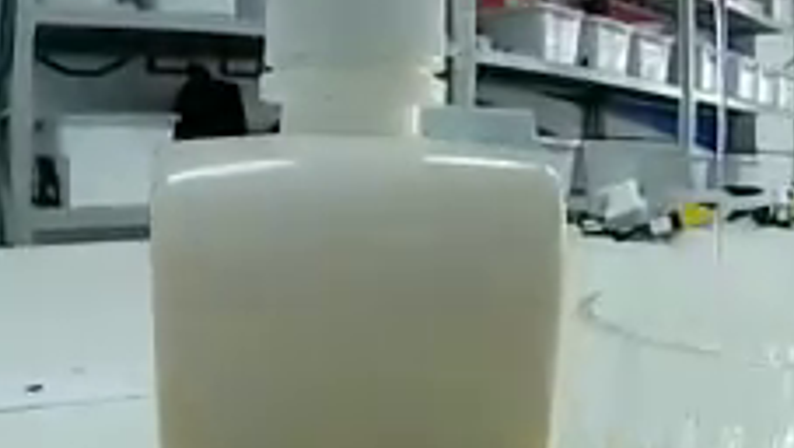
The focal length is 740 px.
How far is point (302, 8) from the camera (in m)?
0.110
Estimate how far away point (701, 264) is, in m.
0.816
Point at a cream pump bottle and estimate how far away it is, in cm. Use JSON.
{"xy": [358, 278], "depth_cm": 9.1}
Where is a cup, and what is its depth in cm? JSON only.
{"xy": [736, 425], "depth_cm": 11.5}
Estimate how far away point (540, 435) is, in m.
0.097
